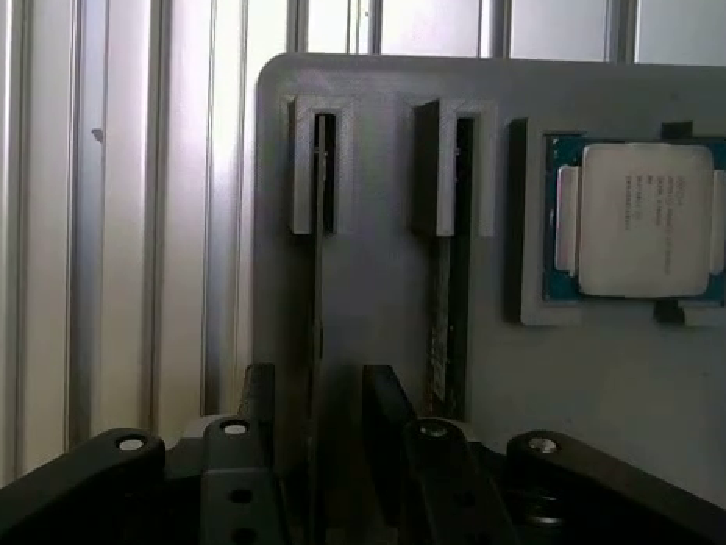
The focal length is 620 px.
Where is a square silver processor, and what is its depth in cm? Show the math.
Position in the image: (651, 214)
Edges: (642, 142), (642, 297)
Size in the image = 297 - 142 = 155 px
Real size ~ 4.3 cm
Depth = focal length * real size / size in the image = 620 * 4.3 / 155 = 17.2 cm
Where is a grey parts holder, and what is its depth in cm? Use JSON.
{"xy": [416, 277], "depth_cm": 17.8}
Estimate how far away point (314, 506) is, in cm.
17.1
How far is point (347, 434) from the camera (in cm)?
17.8
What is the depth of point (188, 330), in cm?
18.5
